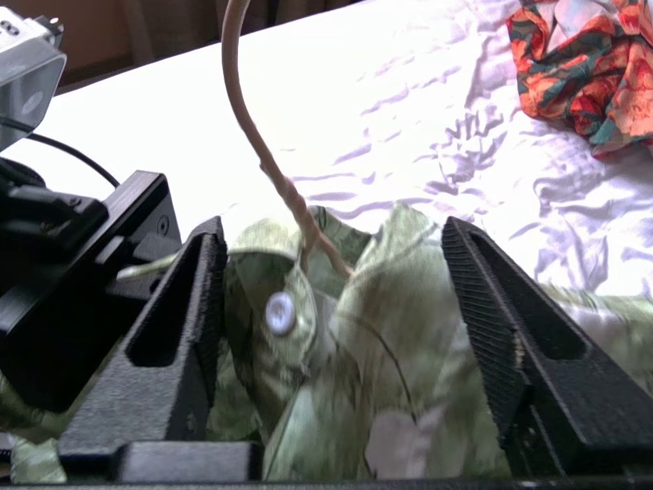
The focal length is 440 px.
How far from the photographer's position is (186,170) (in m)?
0.646

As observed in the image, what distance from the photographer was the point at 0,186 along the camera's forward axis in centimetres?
16.6

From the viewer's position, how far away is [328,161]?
2.281 ft

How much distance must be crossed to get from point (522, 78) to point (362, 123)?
13.03 inches

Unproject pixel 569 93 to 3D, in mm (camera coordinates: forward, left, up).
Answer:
(760, -410, 256)

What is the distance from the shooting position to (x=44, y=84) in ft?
0.512

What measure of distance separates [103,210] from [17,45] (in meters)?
0.066

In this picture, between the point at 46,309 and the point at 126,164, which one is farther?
the point at 126,164

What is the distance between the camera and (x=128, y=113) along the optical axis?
67.4 cm

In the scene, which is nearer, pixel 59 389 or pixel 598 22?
pixel 59 389

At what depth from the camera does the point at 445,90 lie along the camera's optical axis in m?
0.805

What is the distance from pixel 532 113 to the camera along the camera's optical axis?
2.618 feet

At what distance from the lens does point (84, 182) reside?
60.5 centimetres

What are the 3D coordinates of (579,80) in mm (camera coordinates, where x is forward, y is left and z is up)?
(749, -421, 274)

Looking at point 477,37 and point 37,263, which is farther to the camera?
point 477,37

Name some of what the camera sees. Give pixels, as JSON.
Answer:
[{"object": "collar button", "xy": [280, 313]}]

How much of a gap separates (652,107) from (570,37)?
0.587ft

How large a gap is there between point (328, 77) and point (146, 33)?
1047mm
